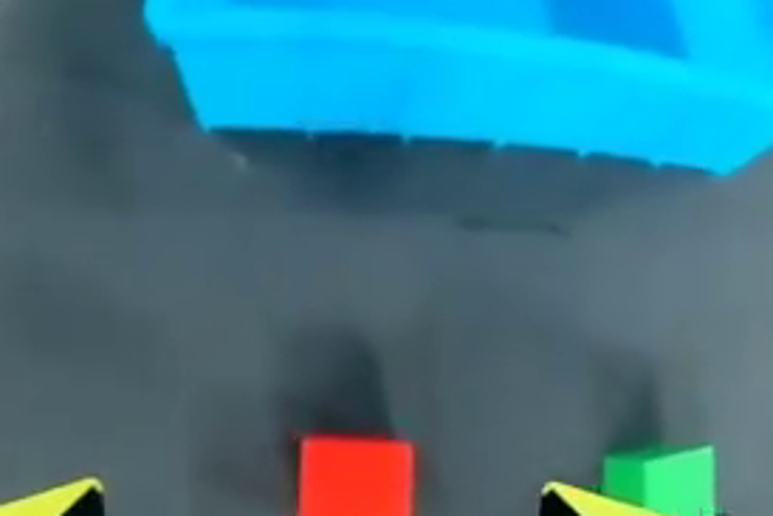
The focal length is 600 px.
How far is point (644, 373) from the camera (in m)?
0.194
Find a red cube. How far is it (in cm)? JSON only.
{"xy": [356, 486], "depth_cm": 15.4}
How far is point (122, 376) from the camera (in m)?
0.185
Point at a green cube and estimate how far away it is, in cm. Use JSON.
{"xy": [670, 483], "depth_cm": 15.8}
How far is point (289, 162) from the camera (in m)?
0.204
